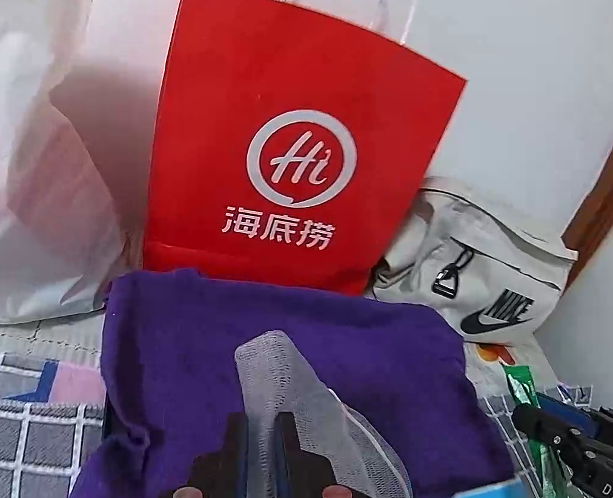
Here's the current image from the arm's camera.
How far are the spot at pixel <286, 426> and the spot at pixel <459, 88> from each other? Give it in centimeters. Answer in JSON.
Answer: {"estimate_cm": 29.1}
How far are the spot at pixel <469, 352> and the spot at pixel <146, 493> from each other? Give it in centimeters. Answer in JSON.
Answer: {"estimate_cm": 41.8}
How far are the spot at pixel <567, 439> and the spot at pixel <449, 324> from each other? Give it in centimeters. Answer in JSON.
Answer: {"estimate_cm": 25.9}
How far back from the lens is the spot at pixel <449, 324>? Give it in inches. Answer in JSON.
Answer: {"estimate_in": 16.5}
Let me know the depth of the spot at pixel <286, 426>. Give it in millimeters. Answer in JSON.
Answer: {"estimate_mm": 103}
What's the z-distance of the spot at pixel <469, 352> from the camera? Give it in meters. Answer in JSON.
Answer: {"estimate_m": 0.449}
